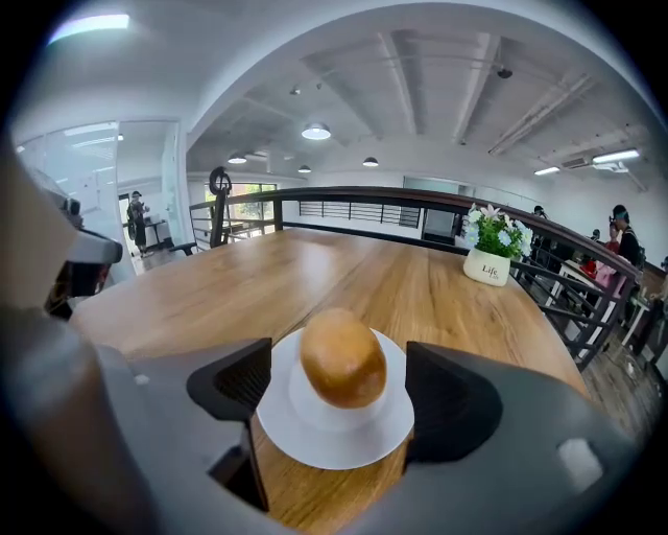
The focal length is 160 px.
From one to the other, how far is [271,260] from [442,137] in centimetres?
585.7

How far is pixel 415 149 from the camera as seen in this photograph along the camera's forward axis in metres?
4.03

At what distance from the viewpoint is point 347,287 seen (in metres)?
0.30

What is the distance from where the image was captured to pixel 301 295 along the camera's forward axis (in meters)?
0.27

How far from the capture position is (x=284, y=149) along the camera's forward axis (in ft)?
14.88

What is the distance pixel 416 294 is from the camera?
0.918 ft

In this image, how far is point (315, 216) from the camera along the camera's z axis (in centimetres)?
703.7

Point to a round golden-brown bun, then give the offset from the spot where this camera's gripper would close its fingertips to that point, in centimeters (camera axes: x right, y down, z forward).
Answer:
(341, 356), offset (1.1, 1.2, -0.6)

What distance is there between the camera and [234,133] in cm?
337.9

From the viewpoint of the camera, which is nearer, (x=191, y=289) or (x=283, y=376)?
(x=283, y=376)

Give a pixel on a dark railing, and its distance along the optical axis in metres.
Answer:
(344,199), 0.793 metres

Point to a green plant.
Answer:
(487, 265)

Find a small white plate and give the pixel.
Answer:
(313, 445)

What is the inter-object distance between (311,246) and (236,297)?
330 millimetres

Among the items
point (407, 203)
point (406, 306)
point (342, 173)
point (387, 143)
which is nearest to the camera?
point (406, 306)

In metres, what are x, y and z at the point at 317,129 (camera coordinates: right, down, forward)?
(-0.300, -2.296, 2.177)

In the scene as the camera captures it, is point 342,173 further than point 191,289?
Yes

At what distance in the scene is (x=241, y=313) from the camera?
21.7 centimetres

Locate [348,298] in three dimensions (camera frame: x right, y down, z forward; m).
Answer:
(0.022, 0.059, 0.269)

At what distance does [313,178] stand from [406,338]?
22.291ft

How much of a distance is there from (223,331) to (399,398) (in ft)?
0.73
